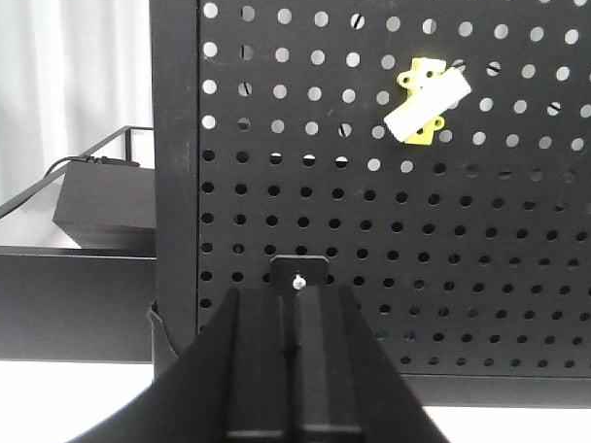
Work out how far the point at (250, 380) is from the point at (329, 217). [mm] Reply in plain English.
Answer:
163 mm or so.
Work out how far the point at (521, 17) is from the point at (226, 251). [mm] Reply in plain English.
Answer:
172 mm or so.
Work out how far the point at (355, 353) is from the point at (155, 317). [mm] Reply in plain English.
Answer:
187 mm or so.
Out of the point at (32, 200) and the point at (329, 217), which is closer in? Reply in plain English.
Answer:
Looks like the point at (329, 217).
Find which of the point at (521, 17) and the point at (355, 353) lies farther from the camera. Reply in plain English.
Answer:
Looks like the point at (521, 17).
